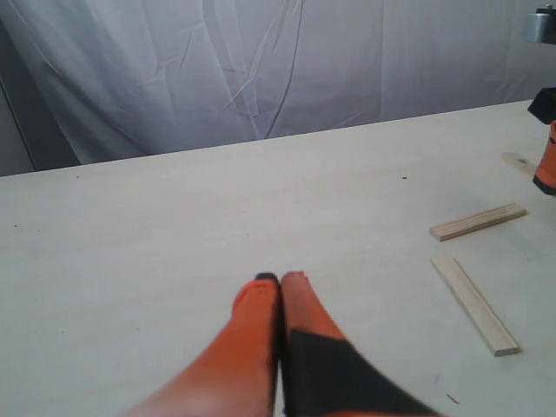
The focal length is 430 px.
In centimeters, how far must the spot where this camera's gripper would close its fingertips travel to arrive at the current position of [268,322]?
3.2

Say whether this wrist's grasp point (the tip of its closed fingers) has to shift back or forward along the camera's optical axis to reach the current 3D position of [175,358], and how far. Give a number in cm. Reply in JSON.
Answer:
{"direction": "forward", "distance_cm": 21.5}

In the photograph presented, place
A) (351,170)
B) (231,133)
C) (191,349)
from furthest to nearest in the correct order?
(231,133)
(351,170)
(191,349)

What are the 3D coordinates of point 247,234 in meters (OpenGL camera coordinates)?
(-0.032, -0.050, -0.469)

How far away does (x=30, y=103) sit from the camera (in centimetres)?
84.9

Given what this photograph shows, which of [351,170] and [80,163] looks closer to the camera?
[351,170]

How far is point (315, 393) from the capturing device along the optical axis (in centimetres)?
6.4

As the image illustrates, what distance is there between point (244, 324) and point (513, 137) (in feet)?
2.16

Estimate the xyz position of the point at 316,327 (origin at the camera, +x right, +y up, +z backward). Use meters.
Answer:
(0.008, -0.028, -0.086)

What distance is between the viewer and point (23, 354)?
351mm

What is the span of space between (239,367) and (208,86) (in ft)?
2.48

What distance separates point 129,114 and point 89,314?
52.5 centimetres

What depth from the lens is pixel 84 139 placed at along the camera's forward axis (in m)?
0.90

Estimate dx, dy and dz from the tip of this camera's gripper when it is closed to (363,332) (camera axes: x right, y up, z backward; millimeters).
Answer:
(67, -81, -221)

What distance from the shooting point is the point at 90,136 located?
0.89 m

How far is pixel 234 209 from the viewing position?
0.52 meters

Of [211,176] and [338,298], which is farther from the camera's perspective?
[211,176]

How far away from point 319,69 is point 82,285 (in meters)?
0.56

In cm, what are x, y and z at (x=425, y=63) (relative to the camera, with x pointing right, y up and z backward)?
(28.4, 23.9, -82.2)

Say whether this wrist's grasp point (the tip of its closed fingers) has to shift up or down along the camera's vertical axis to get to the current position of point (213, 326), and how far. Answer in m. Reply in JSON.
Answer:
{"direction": "down", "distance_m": 0.083}

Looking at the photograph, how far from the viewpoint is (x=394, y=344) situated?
328mm

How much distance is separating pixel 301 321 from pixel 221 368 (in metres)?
0.02

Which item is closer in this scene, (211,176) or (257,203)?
(257,203)

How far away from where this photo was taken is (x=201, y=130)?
0.83m

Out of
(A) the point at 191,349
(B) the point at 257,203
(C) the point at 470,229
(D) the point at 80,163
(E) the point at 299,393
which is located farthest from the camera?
(D) the point at 80,163

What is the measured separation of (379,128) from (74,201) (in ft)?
1.55

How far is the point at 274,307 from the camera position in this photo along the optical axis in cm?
9.5
